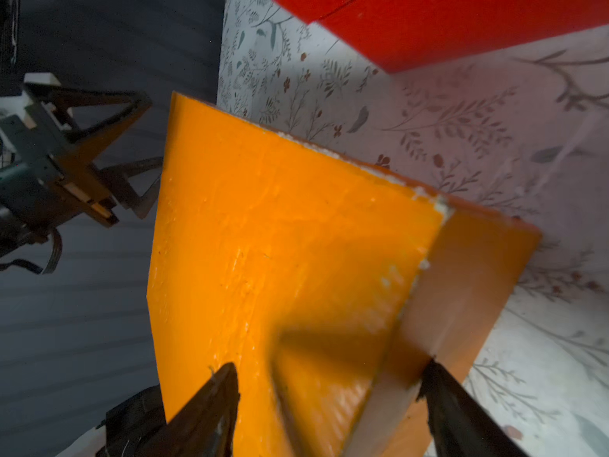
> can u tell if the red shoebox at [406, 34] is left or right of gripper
right
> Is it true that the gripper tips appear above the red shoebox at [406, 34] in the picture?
no
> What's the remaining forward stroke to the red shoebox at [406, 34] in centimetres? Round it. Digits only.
13
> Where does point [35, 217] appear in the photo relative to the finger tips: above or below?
above
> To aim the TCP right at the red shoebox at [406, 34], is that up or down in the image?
up
